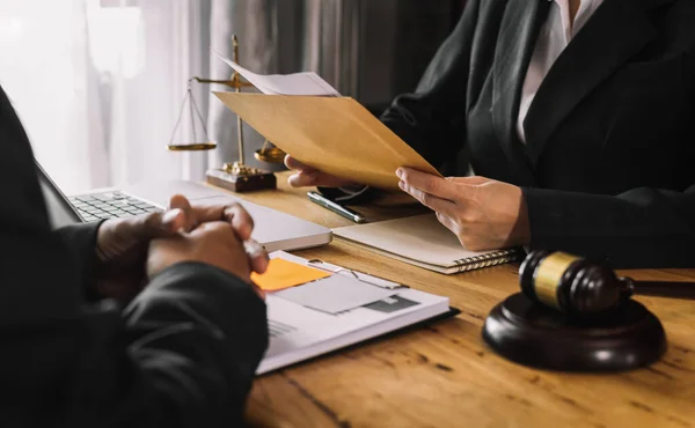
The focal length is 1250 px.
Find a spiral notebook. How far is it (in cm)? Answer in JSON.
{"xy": [422, 244], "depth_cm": 131.6}
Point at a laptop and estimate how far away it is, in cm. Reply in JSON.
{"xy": [159, 199], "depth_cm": 147.7}
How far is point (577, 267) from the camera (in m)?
1.025
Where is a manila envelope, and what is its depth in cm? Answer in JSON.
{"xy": [328, 134], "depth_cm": 133.0}
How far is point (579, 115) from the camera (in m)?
1.457
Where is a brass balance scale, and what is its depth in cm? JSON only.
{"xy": [228, 169], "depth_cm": 164.9}
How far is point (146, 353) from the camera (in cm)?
89.8
